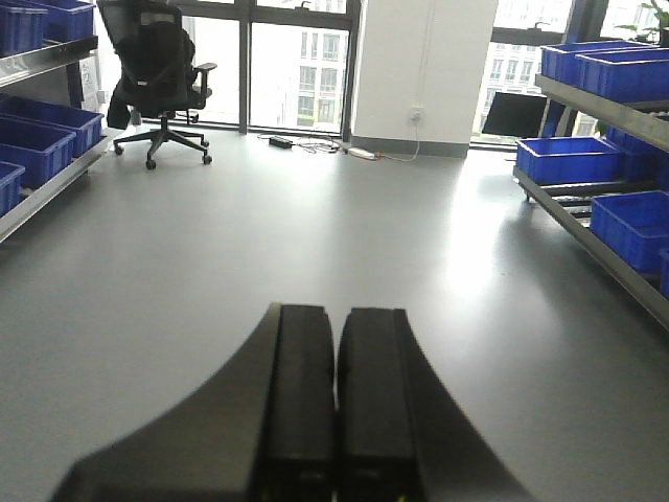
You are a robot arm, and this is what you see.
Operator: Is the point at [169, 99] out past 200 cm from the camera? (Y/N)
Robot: Y
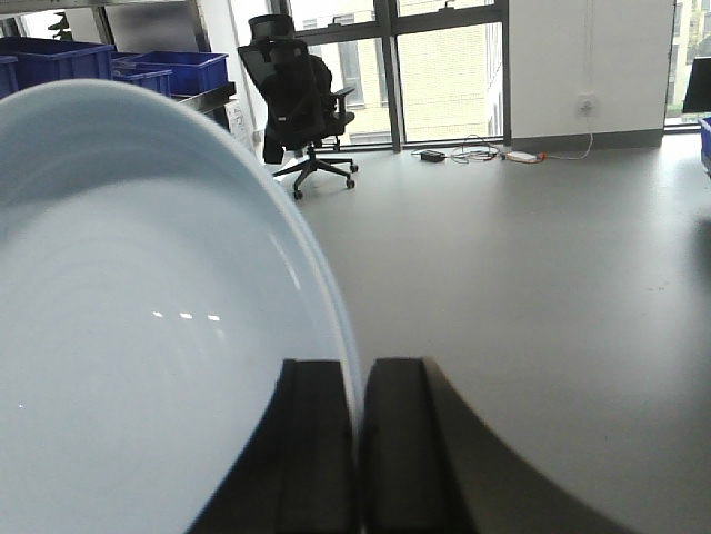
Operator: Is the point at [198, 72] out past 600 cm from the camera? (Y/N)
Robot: N
